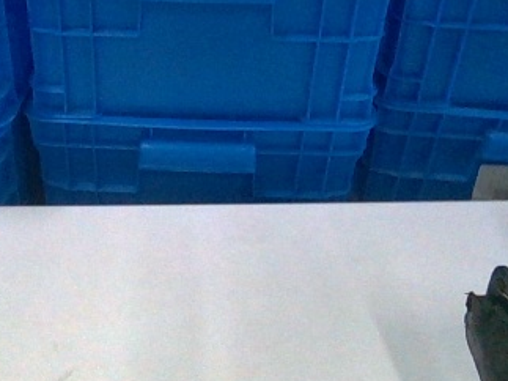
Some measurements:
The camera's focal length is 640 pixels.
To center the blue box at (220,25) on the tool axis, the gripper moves 0.038 m to the right and 0.113 m down.
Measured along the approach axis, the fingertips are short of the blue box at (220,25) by 0.416 m.
